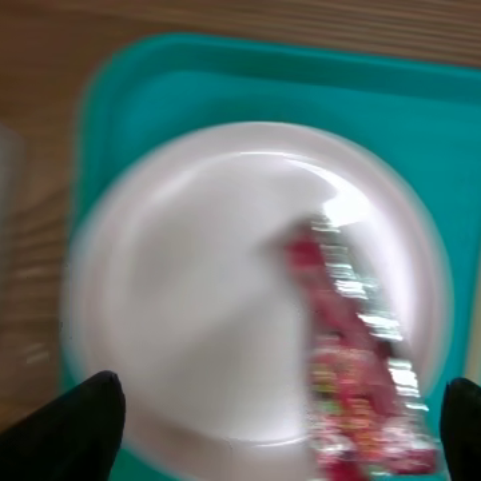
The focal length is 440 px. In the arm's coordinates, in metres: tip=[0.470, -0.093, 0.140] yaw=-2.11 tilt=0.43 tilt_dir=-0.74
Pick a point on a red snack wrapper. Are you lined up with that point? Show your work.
Red snack wrapper: pixel (373, 441)
Spot straight below the gripper: (258, 293)
Gap right in the image: about 0.059 m
Gap up in the image: about -0.071 m
Image right, in the arm's axes = (cos(yaw), sin(yaw)) = (cos(-2.11), sin(-2.11)) = (-0.513, -0.858)
Image up, in the arm's axes = (-sin(yaw), cos(yaw)) = (0.858, -0.513)
Move = gap right * image right + gap up * image up = 0.059 * (-0.513, -0.858) + (-0.071) * (0.858, -0.513) = (-0.091, -0.014) m
Goal = tip + move = (0.470, -0.093) + (-0.091, -0.014) = (0.379, -0.107) m
Length of the move = sqrt((-0.091)^2 + (-0.014)^2) = 0.092 m
Lined up (within 0.02 m)? 0.092 >= 0.02, so no
